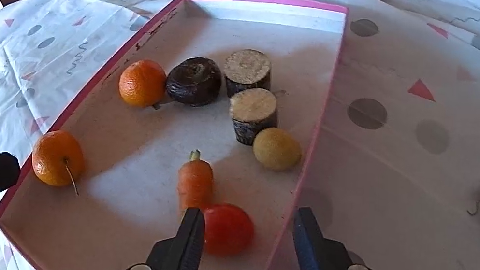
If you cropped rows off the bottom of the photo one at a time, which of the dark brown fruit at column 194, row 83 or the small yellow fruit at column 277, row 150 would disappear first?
The small yellow fruit.
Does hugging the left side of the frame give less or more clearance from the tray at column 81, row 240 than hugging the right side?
Less.
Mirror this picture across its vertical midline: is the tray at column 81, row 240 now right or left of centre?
Right.
